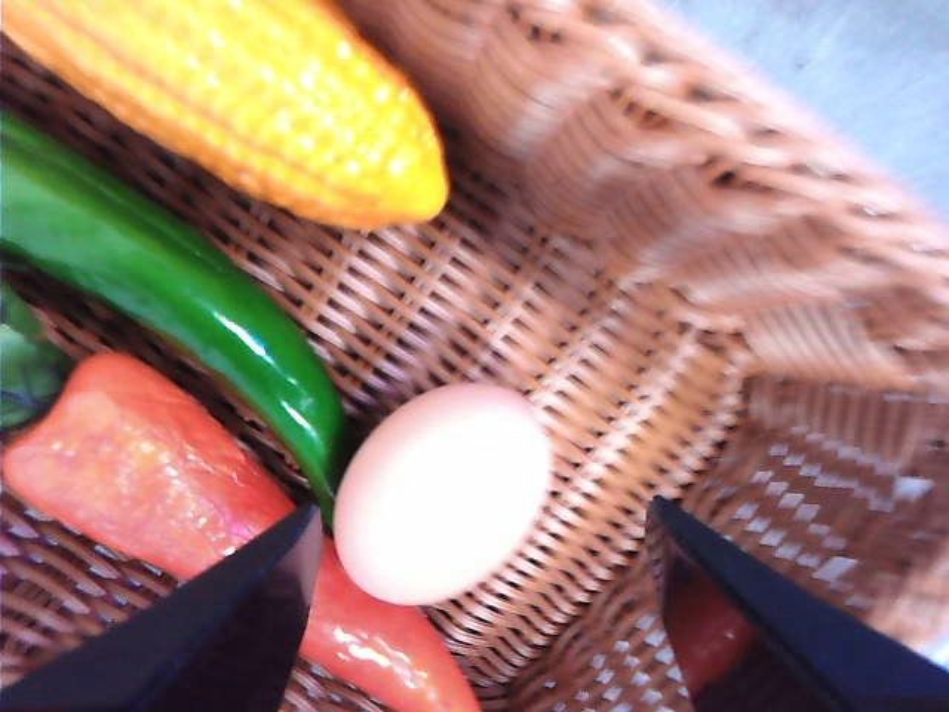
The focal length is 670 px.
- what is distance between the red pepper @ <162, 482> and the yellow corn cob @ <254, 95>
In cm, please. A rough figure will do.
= 9
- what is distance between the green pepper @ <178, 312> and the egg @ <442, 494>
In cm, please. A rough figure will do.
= 7
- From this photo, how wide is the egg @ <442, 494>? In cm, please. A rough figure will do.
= 6
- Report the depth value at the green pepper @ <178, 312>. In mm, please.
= 153
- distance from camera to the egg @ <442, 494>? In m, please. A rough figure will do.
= 0.15
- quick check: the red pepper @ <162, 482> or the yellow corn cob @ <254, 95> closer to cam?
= yellow corn cob
